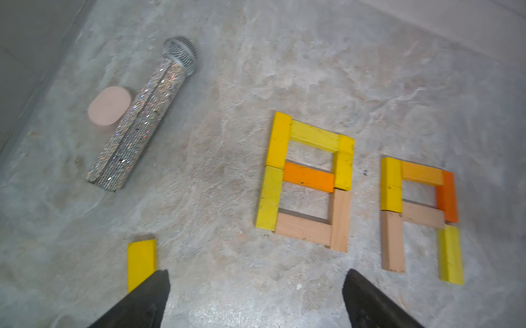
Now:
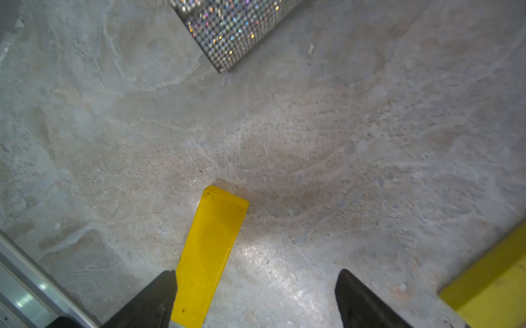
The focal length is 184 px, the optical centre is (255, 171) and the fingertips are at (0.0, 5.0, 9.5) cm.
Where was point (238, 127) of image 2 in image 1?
[136, 208]
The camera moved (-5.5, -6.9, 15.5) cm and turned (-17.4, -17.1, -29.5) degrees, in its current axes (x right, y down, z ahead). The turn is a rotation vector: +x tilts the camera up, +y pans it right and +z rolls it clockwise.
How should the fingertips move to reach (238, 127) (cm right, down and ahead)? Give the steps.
Match in image 1: (136, 208)
Lens distortion: small
With the camera's turn undone = (136, 208) rotated by (17.4, 17.1, 29.5) degrees = (210, 109)
Shift in x = 210 - 238 = -28 px
Pixels from centre = 210 - 255 = -45 px
Depth = (focal length * move right - pixels from centre * move ahead) / shift = (184 * (-5.5) - (-45) * 15.5) / (-28) = (-1012 - (-697.5)) / (-28) = -314.5 / (-28) = 11.2 cm
Right of the camera ≈ -1.0 cm
Down from the camera ≈ -2.5 cm
From the fingertips = (right, down, depth) - fingertips = (-1.0, -2.5, 11.2) - (0.0, 5.0, 9.5) = (-1.0, -7.5, 1.7) cm
Would closing now pinch that exact spot? no
